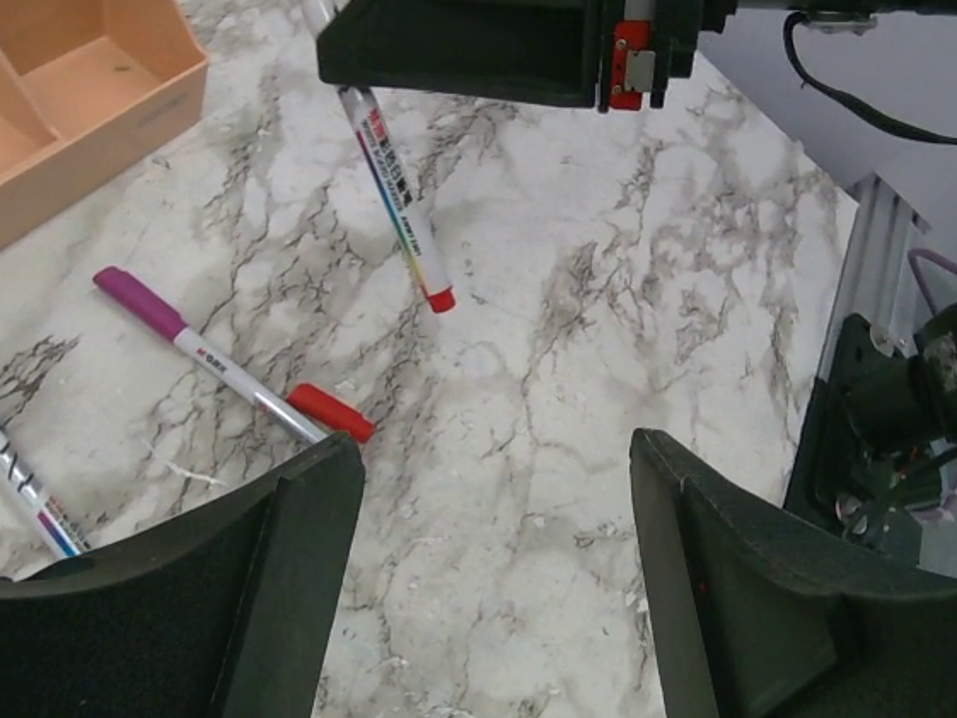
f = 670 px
Imagine showing someone this image flipped left-to-right; which object would they see farther left, the purple cap located at (x=116, y=283) or the red cap located at (x=309, y=399)? the red cap
If motion from the purple cap located at (x=116, y=283)'s position to the red cap located at (x=309, y=399)'s position continued one more equal step, would it end up to the left or right of the red cap located at (x=309, y=399)? right
If the picture loses rows of pixels from its top, does the red cap located at (x=309, y=399) outlast the purple cap located at (x=116, y=283)? yes
